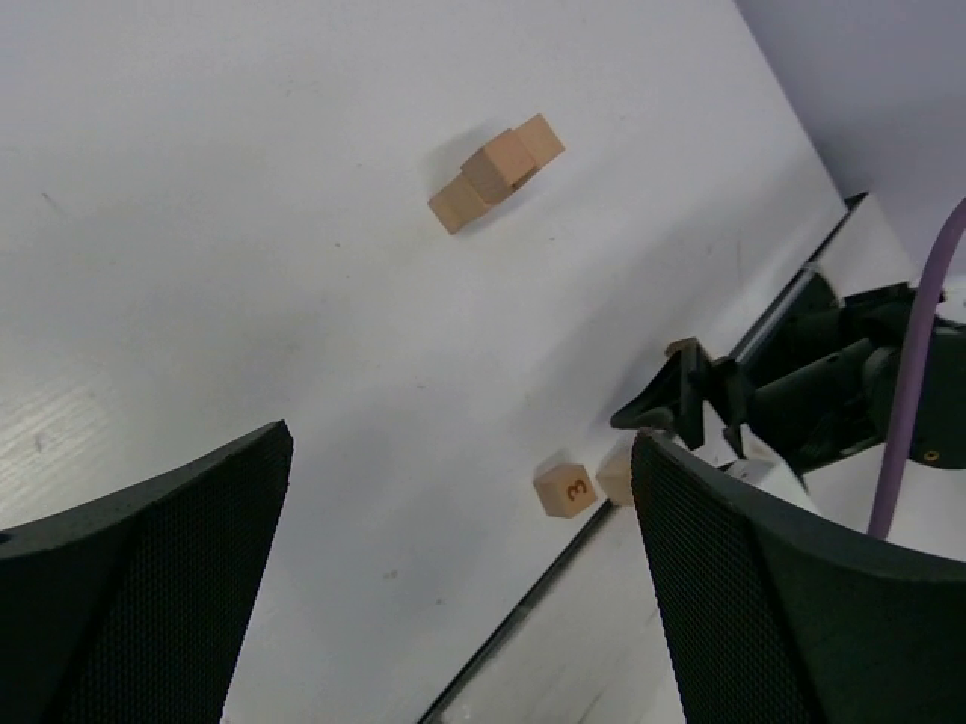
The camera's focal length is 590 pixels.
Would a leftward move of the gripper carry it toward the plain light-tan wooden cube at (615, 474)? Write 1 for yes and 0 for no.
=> 0
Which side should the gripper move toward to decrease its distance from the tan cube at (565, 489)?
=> right
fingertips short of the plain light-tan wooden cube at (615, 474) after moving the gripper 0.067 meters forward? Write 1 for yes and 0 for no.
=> 1
